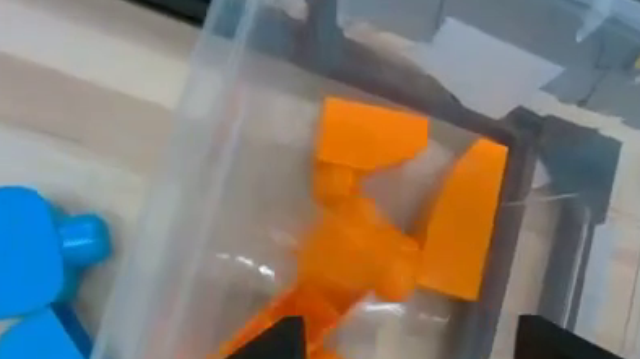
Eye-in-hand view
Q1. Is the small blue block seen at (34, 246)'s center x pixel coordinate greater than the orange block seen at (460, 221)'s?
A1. no

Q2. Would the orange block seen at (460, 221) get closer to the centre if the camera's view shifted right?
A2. yes

